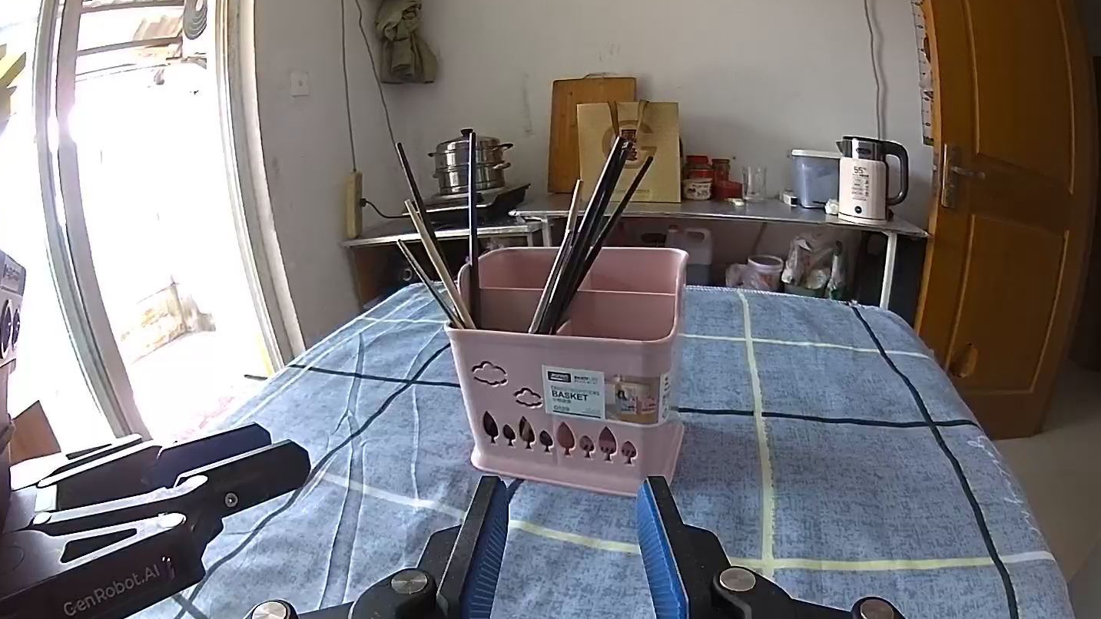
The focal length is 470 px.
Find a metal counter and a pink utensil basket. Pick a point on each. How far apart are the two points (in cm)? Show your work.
Metal counter: pixel (726, 211), depth: about 118.3 cm
Pink utensil basket: pixel (572, 395), depth: about 28.4 cm
Offset in the image plane: about 62.1 cm
Depth offset = 118.3 - 28.4 = 89.9 cm
Distance = sqrt(offset in the image plane^2 + depth offset^2) = sqrt(62.1^2 + 89.9^2) = 109.3 cm
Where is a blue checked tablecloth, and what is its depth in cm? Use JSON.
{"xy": [841, 472], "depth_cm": 28.6}
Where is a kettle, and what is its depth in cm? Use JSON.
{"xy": [872, 180], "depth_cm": 97.3}
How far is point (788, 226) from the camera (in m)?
1.436
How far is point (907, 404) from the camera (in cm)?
34.5
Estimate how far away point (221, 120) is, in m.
1.014
